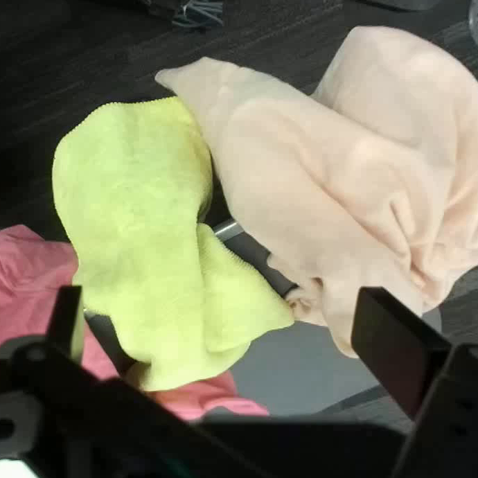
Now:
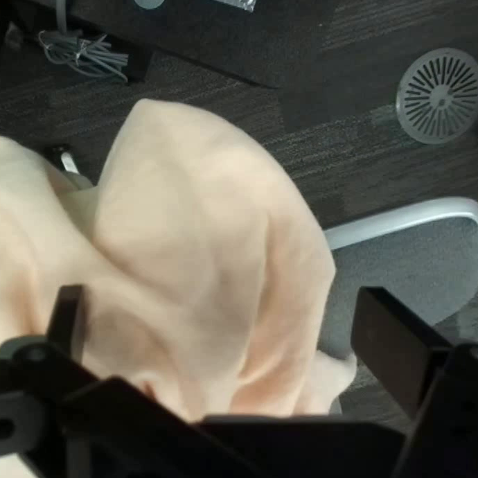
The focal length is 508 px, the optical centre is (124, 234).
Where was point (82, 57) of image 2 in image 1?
[188, 8]
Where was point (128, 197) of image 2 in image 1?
[361, 91]
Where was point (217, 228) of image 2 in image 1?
[423, 107]
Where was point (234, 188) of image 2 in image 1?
[428, 80]
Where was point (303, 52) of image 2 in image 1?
out of view
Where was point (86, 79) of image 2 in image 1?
[161, 32]
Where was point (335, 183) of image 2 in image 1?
hidden
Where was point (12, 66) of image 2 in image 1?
[91, 28]
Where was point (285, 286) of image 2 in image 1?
[470, 142]
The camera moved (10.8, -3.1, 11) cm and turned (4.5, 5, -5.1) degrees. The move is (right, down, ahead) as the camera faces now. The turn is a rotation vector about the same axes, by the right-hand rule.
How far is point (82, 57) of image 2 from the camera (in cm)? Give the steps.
Same point in image 1: (188, 8)
Lens distortion: small
Without the rotation = (188, 8) rotated by (-4.5, -5, 5.1) degrees = (159, 60)
Shift in x = 159 − 82 = 77 px
Pixels from centre = 159 − 124 = 35 px
Depth = (focal length × move right − pixels from centre × move ahead) ÷ shift = (508 × 10.8 − 35 × 11) ÷ 77 = (5486.4 − 385) ÷ 77 = 5101.4 ÷ 77 = 66.3 cm
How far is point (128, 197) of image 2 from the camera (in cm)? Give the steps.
Same point in image 1: (361, 91)
Lens distortion: small
Without the rotation = (361, 91) rotated by (-4.5, -5, 5.1) degrees = (315, 156)
Shift in x = 315 − 128 = 187 px
Pixels from centre = 315 − 124 = 191 px
Depth = (focal length × move right − pixels from centre × move ahead) ÷ shift = (508 × 10.8 − 191 × 11) ÷ 187 = (5486.4 − 2101) ÷ 187 = 3385.4 ÷ 187 = 18.1 cm
